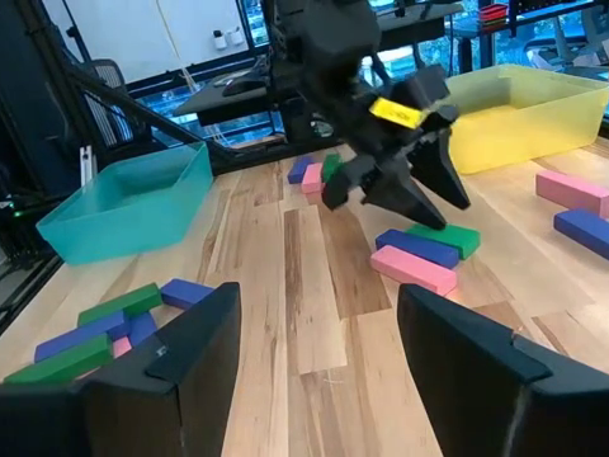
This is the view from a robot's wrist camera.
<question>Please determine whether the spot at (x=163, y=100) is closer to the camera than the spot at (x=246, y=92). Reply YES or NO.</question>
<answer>NO</answer>
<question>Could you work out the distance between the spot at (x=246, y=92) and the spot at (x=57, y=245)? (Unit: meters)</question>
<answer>0.731 meters</answer>
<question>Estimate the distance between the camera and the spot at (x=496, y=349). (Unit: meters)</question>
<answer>0.071 meters</answer>
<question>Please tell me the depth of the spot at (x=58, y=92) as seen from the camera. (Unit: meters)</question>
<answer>0.667 meters</answer>
